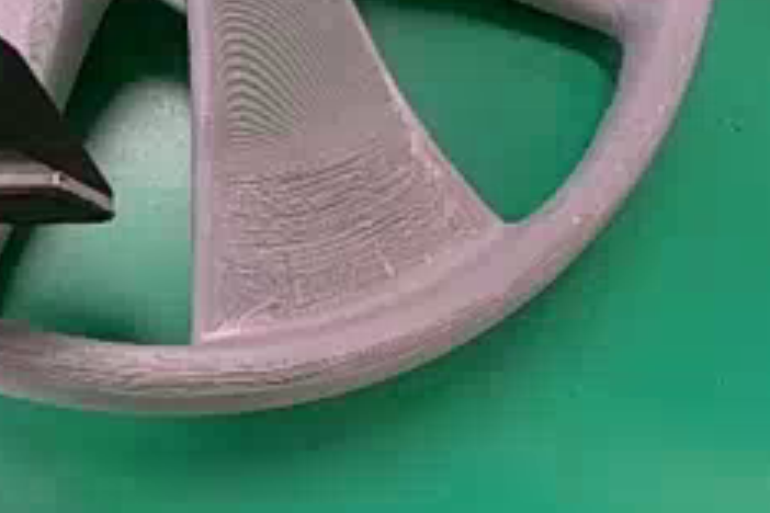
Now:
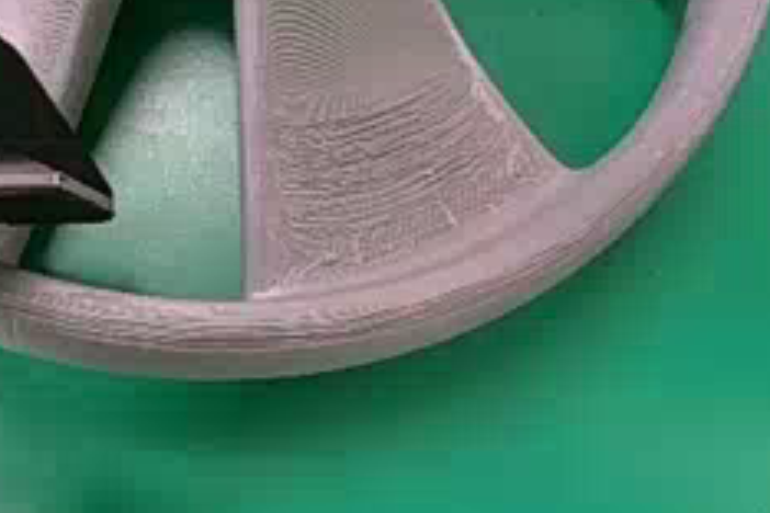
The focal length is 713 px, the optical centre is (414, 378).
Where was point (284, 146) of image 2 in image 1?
[233, 198]
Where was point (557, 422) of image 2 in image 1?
[487, 456]
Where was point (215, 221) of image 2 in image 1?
[168, 264]
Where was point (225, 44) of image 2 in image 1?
[182, 95]
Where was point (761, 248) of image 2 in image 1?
[684, 295]
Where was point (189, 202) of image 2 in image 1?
[144, 244]
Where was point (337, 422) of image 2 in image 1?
[279, 453]
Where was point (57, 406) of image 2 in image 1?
[14, 435]
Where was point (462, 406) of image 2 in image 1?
[397, 439]
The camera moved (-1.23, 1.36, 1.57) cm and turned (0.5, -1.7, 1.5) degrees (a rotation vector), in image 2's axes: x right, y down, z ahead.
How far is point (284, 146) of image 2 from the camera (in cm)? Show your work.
Match in image 1: (233, 198)
Lens distortion: small
With the camera's turn undone = (233, 198) rotated by (-0.5, 1.7, -1.5) degrees = (251, 210)
Parallax in y = 210 - 146 = 64 px
Pixels from centre = 210 - 378 = -168 px
Depth = (focal length × move down - pixels from centre × move ahead) / parallax = (713 × 1.36 - (-168) × 1.57) / 64 = (969.68 - (-263.76)) / 64 = 1233.44 / 64 = 19.3 cm
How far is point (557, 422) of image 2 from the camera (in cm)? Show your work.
Match in image 1: (487, 456)
Lens distortion: small
With the camera's turn undone = (487, 456) rotated by (-0.5, 1.7, -1.5) degrees = (511, 460)
Parallax in x = 511 - 557 = -46 px
Pixels from centre = 511 - 414 = 97 px
Depth = (focal length × move right - pixels from centre × move ahead) / parallax = (713 × (-1.23) - 97 × 1.57) / (-46) = (-876.99 - 152.29) / (-46) = -1029.28 / (-46) = 22.4 cm
